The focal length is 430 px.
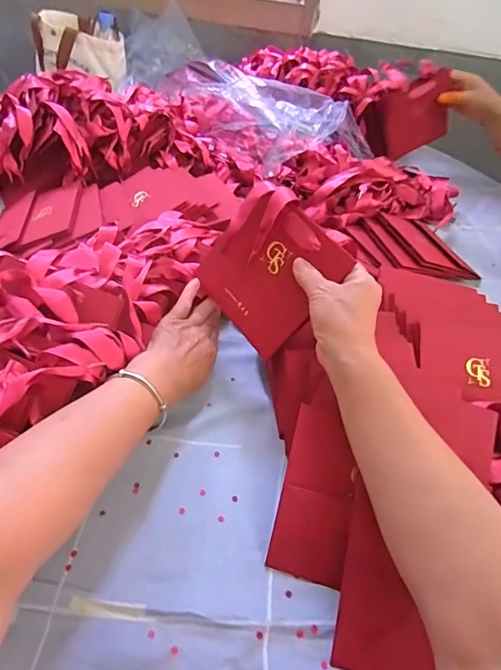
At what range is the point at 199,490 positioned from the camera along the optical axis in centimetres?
40.8

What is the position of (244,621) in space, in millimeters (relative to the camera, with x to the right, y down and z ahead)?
(-6, 221, 342)

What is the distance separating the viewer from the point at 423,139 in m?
0.951

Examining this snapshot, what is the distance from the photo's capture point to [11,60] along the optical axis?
141.0cm

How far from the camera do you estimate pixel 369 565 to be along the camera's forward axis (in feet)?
1.147

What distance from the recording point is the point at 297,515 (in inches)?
14.77

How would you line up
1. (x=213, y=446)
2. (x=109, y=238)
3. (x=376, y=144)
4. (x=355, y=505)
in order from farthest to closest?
(x=376, y=144) → (x=109, y=238) → (x=213, y=446) → (x=355, y=505)

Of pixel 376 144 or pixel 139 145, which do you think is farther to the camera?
pixel 376 144

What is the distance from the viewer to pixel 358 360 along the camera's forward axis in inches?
14.02

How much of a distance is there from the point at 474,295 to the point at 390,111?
1.785ft

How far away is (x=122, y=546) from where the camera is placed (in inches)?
14.41

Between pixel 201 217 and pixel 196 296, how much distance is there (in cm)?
18.4

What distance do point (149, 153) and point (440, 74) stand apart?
0.625 metres

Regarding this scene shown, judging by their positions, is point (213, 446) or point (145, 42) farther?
point (145, 42)

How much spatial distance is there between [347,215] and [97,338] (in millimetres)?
497

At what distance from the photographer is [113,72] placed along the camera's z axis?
3.070ft

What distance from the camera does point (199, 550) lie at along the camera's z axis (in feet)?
1.233

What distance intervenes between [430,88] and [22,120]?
0.790 meters

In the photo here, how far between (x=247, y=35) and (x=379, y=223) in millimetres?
854

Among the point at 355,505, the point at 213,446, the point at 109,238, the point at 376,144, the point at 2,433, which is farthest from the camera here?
the point at 376,144

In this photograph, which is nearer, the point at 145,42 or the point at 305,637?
the point at 305,637

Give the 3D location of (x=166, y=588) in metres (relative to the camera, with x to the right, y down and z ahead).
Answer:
(-0.068, 0.203, 0.350)

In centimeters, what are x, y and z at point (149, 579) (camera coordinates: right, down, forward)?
(-8.2, 19.7, 35.3)
